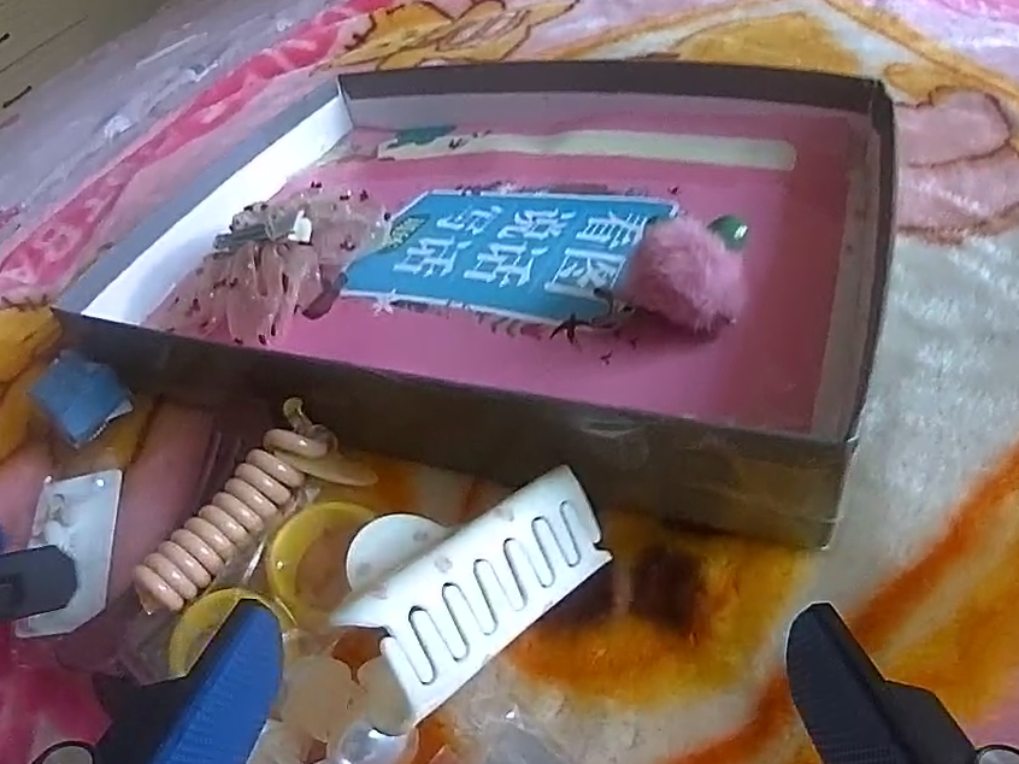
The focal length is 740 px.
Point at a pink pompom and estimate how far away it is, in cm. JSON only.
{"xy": [684, 277], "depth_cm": 20.9}
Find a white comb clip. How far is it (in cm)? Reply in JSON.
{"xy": [483, 582], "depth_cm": 15.4}
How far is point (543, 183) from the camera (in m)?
0.325
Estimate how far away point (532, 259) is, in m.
0.275
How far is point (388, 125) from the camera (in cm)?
40.5
